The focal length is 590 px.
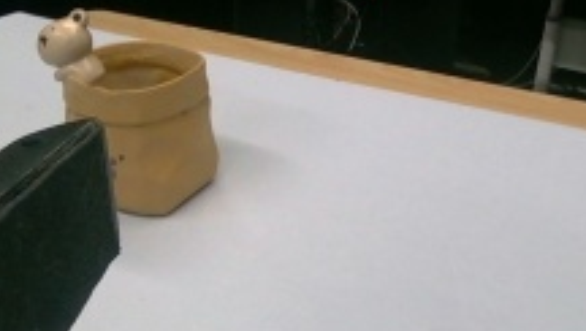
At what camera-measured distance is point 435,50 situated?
1711 mm

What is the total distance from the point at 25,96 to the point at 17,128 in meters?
0.06

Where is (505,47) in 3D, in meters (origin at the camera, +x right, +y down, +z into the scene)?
(0.714, -0.394, 1.891)

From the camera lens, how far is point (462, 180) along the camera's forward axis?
0.35 m

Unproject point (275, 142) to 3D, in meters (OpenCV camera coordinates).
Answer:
(-0.011, -0.016, 0.405)

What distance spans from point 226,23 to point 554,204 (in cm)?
130.5

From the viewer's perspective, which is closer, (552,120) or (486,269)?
(486,269)

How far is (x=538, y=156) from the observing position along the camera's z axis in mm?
373

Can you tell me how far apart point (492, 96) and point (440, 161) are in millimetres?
148

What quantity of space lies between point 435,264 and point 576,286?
0.220ft

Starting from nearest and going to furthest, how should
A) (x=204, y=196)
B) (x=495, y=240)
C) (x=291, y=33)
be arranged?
(x=495, y=240) < (x=204, y=196) < (x=291, y=33)

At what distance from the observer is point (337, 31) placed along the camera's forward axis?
1994 millimetres

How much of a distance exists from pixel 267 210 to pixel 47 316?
264mm

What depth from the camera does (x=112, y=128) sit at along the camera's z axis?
309mm

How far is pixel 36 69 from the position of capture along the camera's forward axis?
53.1cm

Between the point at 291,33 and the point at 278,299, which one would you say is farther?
the point at 291,33

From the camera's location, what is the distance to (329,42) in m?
1.99

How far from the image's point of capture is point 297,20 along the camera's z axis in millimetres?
1682

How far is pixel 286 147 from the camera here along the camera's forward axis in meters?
0.40

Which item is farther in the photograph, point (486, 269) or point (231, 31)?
point (231, 31)

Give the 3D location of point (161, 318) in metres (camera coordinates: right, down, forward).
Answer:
(-0.057, 0.067, 0.273)

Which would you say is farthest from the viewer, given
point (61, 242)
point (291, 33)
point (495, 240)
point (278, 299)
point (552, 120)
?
point (291, 33)

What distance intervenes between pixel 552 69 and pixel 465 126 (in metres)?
1.36
